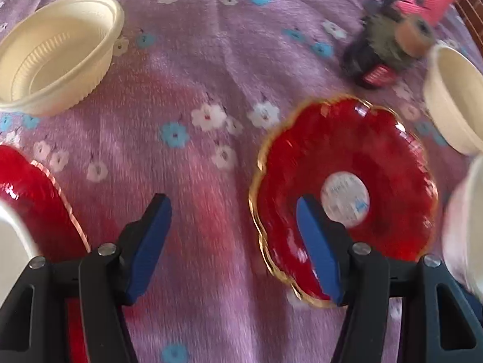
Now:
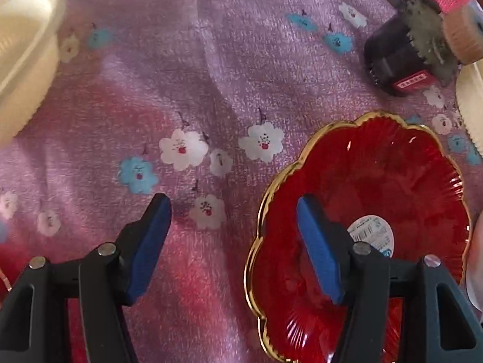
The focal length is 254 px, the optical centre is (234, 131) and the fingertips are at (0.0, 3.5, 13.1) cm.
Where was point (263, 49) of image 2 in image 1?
[265, 53]
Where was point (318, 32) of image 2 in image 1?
[306, 42]
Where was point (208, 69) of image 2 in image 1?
[226, 65]
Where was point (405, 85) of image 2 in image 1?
[371, 78]
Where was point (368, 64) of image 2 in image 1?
[344, 65]
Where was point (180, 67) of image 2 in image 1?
[206, 63]
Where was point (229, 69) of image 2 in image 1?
[241, 66]
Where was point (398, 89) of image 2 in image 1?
[368, 83]
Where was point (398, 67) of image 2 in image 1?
[364, 64]
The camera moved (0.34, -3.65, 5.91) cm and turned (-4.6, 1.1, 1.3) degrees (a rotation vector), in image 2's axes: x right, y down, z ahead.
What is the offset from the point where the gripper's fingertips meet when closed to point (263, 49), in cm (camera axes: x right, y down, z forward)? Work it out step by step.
In image 1: (265, 53)
Lens distortion: too large to triangulate
Estimated depth ≈ 16.1 cm
Right of the camera ≈ 1.9 cm
Down from the camera ≈ -5.4 cm
Offset = (right, down, depth) - fingertips = (1.9, -5.4, 16.1) - (0.0, 3.5, 13.1) = (1.9, -8.9, 3.0) cm
Is that point where the fingertips would close? no
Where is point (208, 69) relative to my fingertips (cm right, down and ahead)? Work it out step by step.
In image 1: (226, 65)
Lens distortion: small
Without the rotation = (226, 65) rotated by (4.6, -1.1, -1.3) degrees = (219, 43)
Disparity in y = 43 - 69 = -26 px
Pixels from centre = 43 - 131 = -88 px
Depth = (focal length · move down - pixels from centre · move ahead) / disparity = (254 · (-3.65) - (-88) · 5.91) / (-26) = (-927.1 - (-520.08)) / (-26) = -407.02 / (-26) = 15.7 cm
Right of the camera ≈ -1.7 cm
Down from the camera ≈ -4.0 cm
Offset = (right, down, depth) - fingertips = (-1.7, -4.0, 15.7) - (0.0, 3.5, 13.1) = (-1.7, -7.5, 2.6) cm
Is that point where the fingertips would close? no
